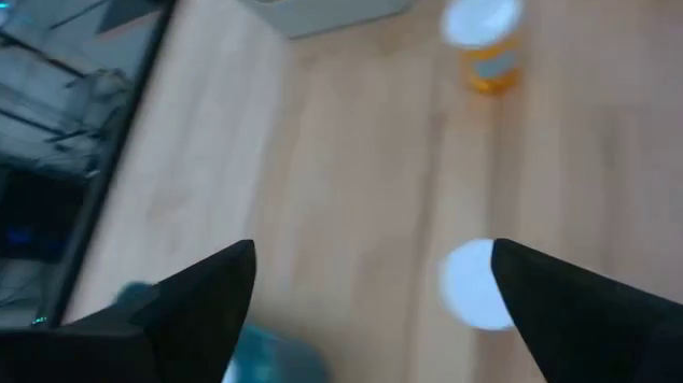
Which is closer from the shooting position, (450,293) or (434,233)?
(450,293)

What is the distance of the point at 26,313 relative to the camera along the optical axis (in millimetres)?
2289

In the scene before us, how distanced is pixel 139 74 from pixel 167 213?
0.922 feet

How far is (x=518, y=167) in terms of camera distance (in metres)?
0.249

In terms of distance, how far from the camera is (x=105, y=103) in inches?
113.96

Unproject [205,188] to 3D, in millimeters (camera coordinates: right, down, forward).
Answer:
(-163, -3, 418)

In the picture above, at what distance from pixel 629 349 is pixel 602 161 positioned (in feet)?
0.685

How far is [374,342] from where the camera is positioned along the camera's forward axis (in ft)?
0.850

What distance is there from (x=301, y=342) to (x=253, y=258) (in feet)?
0.690

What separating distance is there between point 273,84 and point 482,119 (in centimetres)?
25.2

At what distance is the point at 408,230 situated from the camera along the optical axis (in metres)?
0.275

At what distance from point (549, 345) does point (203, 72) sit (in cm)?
54.0

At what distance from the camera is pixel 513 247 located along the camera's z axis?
0.097m

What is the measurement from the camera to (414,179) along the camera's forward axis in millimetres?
288

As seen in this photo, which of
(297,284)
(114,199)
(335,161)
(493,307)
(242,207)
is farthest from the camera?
(114,199)

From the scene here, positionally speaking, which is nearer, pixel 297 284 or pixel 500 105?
pixel 500 105

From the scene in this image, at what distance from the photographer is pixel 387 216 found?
28.8 centimetres

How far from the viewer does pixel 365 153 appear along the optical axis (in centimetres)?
32.0

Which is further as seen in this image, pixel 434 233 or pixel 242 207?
pixel 242 207

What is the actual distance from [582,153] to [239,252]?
23.8 centimetres

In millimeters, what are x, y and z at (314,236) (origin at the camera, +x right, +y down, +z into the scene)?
(-25, 41, 318)

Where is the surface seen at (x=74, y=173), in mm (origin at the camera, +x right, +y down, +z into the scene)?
(-1778, -118, 2316)

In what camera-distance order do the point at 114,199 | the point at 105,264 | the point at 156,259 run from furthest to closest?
the point at 114,199 → the point at 105,264 → the point at 156,259
